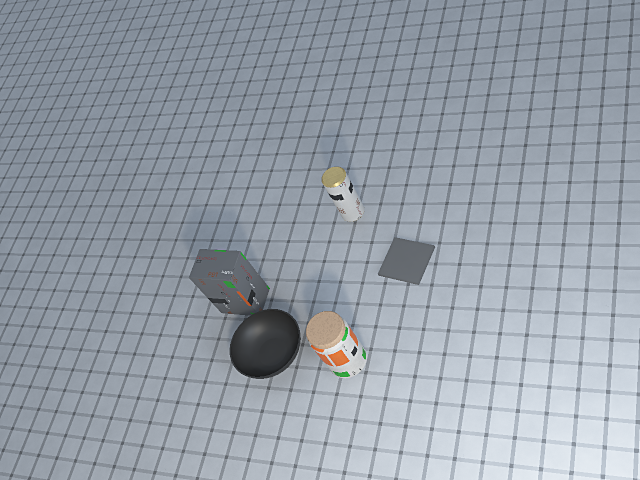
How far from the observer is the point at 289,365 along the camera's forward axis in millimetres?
1619

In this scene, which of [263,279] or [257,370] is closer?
[257,370]

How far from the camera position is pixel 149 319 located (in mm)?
1846

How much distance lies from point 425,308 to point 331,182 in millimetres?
317

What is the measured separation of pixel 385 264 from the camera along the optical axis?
1700mm

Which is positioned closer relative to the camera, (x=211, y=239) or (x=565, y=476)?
(x=565, y=476)

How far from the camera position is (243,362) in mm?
1675

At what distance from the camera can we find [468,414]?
4.841ft

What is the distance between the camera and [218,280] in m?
1.64

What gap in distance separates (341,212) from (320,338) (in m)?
0.36

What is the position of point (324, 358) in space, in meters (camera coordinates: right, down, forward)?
(0.008, 0.216, 1.531)

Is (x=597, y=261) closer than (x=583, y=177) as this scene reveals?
Yes

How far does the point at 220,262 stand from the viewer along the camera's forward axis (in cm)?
166.0

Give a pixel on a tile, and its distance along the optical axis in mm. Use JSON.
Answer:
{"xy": [406, 260], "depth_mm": 1688}

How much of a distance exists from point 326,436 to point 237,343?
0.903 feet

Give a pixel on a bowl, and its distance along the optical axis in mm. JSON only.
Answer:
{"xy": [265, 344], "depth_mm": 1699}

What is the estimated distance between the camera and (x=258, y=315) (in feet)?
5.58

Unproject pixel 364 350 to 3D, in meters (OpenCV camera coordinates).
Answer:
(0.085, 0.210, 1.595)

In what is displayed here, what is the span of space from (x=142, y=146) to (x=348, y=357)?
93.2 cm
